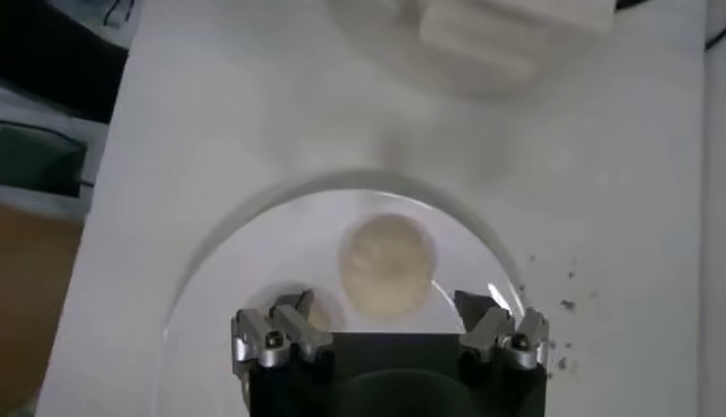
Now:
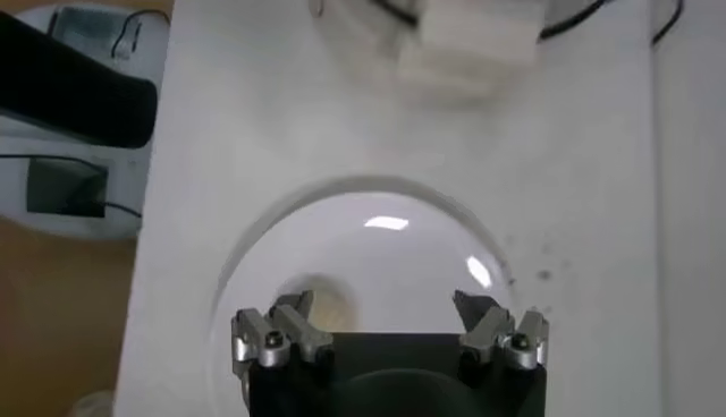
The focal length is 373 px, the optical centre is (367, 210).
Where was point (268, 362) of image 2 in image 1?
on the gripper
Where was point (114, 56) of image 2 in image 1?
[105, 23]
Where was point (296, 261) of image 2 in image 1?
[273, 265]
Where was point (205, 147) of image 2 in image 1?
[177, 121]
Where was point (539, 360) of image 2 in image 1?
on the gripper
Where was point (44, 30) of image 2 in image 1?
out of view
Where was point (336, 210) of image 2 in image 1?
[326, 208]
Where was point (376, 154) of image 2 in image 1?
[379, 146]
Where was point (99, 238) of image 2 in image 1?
[73, 219]
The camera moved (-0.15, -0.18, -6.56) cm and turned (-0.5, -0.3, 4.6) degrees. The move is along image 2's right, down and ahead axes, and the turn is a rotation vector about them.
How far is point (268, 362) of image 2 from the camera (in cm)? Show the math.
Same point in image 1: it moves with the camera, so can't triangulate
Depth: about 14.0 cm
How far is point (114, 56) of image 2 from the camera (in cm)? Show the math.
Same point in image 1: (105, 23)
Lens distortion: small
Without the rotation = (105, 23) rotated by (0.5, 0.3, -4.6) degrees = (93, 41)
Disparity in x = 93 - 114 = -21 px
Pixels from centre = 93 - 367 = -274 px
Depth = (focal length * move right - pixels from centre * move ahead) / disparity = (373 * (-0.15) - (-274) * (-6.56)) / (-21) = (-55.95 - 1797.44) / (-21) = -1853.39 / (-21) = 88.3 cm
